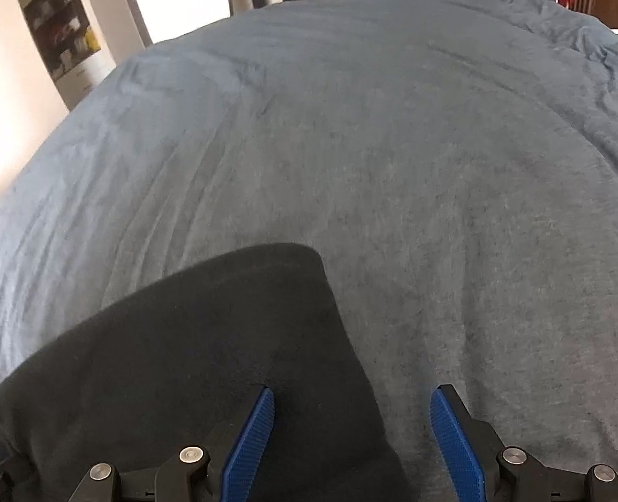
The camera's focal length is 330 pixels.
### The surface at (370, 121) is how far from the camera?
The range from the camera to the surface at (370, 121) is 291 millimetres.

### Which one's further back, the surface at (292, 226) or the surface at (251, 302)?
Out of the surface at (292, 226) and the surface at (251, 302), the one further from the camera is the surface at (292, 226).

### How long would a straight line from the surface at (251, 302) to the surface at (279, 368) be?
The vector from the surface at (251, 302) to the surface at (279, 368) has a length of 39 millimetres.

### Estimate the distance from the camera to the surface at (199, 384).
The distance between the lens and the surface at (199, 384) is 147 millimetres.

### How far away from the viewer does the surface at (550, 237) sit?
Relative to the camera, the surface at (550, 237) sits at a depth of 177 millimetres.

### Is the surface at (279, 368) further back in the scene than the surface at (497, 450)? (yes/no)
yes

